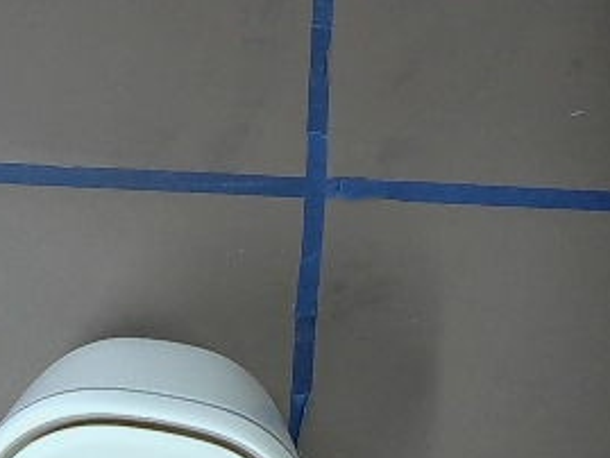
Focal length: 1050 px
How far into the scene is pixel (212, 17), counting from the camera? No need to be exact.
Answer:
48 cm
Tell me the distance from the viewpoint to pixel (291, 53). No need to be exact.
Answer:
49 cm
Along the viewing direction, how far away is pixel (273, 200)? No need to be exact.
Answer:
50 cm
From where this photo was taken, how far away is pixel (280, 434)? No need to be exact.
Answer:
44 cm
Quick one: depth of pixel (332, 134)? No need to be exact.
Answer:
49 cm
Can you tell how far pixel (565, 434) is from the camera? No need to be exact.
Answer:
52 cm
